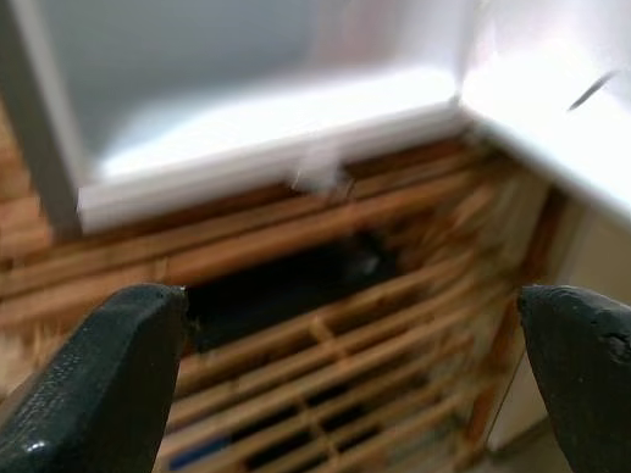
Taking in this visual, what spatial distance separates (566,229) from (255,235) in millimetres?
381

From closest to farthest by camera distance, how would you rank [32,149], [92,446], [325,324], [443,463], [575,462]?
[92,446] < [575,462] < [32,149] < [325,324] < [443,463]

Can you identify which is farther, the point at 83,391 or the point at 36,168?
the point at 36,168

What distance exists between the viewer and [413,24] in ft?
1.590

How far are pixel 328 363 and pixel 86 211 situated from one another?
320 millimetres

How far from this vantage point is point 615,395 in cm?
7.0

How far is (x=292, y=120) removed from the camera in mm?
455

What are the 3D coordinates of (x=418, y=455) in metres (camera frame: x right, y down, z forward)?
(0.178, 0.382, 0.853)

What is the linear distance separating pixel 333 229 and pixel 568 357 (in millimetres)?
368

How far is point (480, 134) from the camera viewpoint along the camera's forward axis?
51.9 centimetres

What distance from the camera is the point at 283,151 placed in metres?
0.439

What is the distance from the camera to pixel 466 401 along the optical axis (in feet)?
2.714

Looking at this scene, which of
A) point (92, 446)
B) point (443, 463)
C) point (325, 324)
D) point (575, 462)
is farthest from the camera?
point (443, 463)

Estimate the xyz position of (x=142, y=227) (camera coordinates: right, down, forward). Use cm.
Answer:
(-14.3, -0.8, 40.9)

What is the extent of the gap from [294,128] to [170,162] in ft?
0.378

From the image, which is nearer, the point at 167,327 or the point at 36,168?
the point at 167,327

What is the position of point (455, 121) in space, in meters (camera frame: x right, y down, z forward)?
(0.145, -0.119, 0.516)

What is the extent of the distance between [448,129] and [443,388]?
48.3 centimetres

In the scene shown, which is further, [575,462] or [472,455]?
[472,455]

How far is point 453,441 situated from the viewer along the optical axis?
2.845ft

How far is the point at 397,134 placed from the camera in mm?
493

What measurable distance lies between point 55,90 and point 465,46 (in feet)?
1.193

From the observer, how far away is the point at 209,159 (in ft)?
1.354
